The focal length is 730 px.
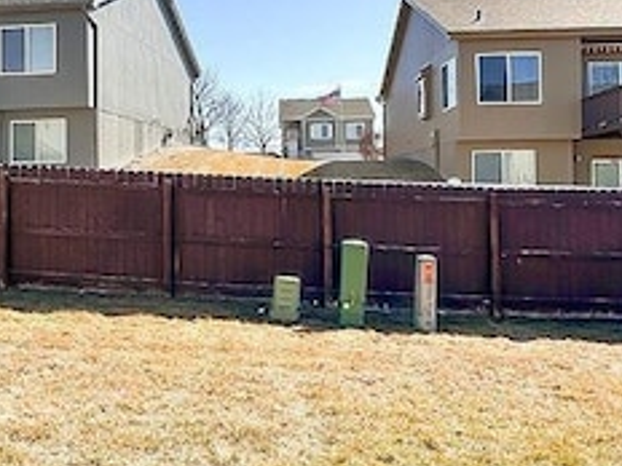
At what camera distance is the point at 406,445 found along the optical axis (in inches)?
197

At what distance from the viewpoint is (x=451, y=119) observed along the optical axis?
844 inches

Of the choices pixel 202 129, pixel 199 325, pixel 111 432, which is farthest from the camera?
pixel 202 129

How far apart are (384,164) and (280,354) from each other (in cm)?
1913

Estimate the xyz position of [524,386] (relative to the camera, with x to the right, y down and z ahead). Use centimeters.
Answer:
(180, 132, 675)

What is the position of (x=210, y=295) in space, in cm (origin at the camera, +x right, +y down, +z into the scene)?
(-147, 86, 1016)

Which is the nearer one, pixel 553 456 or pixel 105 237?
pixel 553 456

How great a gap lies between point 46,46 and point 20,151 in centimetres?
322

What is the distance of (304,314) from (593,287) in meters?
3.90

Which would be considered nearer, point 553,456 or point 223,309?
point 553,456

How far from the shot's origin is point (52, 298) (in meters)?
9.66

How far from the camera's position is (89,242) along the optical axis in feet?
33.3

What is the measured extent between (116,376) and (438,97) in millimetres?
18491

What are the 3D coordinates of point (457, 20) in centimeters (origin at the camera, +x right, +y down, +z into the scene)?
(401, -611, 2095)

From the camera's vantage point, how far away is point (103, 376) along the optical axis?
20.5 ft

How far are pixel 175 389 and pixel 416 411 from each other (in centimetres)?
192

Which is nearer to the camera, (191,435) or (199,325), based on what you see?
(191,435)

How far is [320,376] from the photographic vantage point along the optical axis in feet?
22.1

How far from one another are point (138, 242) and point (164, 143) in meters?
17.7

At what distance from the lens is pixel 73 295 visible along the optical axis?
9.89 metres

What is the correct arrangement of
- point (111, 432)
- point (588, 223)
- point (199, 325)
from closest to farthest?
point (111, 432) < point (199, 325) < point (588, 223)

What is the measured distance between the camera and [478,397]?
6309 mm

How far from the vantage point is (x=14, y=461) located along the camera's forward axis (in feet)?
14.0
